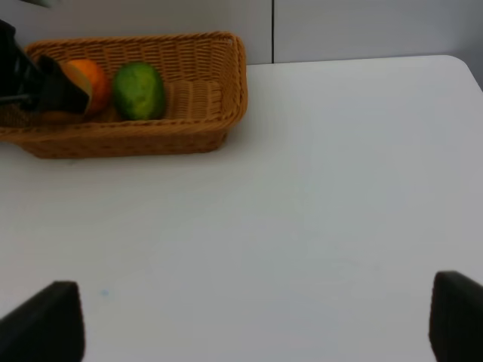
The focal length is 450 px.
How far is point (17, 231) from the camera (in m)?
0.469
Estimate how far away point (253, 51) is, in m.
0.636
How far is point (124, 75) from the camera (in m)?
0.529
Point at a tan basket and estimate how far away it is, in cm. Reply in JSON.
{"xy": [201, 67], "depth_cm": 61.2}
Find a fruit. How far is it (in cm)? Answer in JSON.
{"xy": [138, 87], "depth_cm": 52.2}
